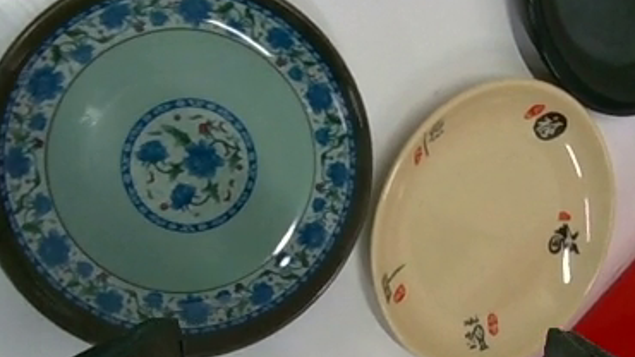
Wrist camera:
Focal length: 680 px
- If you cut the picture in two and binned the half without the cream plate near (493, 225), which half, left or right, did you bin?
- left
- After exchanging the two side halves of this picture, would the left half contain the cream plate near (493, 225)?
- yes
